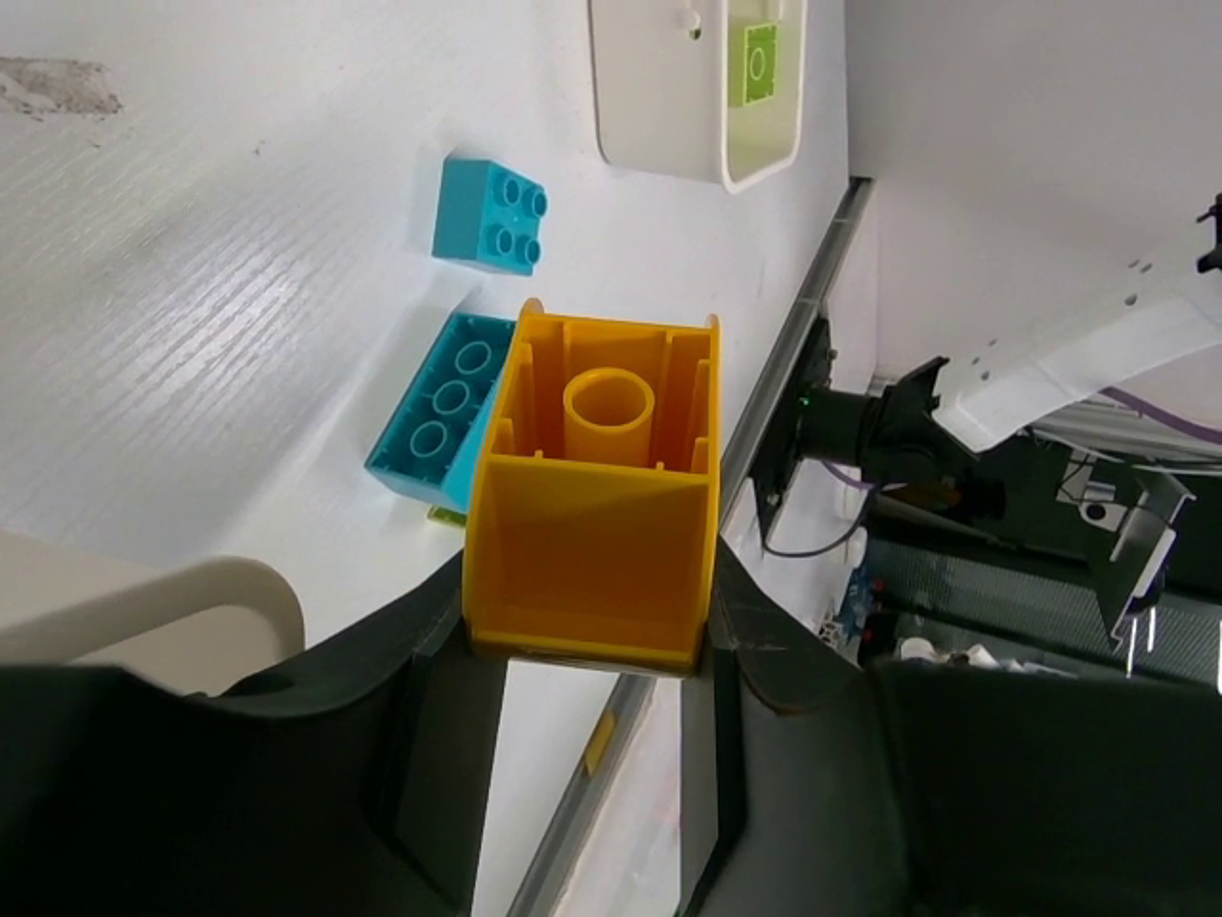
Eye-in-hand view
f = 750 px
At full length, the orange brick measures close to 5 cm.
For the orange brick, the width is 3 cm.
